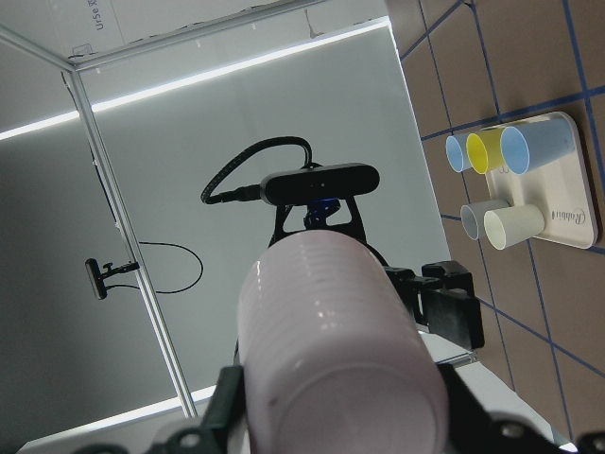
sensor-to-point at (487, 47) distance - 820mm
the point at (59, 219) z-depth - 2337mm
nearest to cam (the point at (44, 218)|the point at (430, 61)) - the point at (430, 61)
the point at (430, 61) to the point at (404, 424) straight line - 1099mm
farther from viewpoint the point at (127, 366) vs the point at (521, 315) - the point at (127, 366)
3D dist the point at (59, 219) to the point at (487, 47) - 2259mm
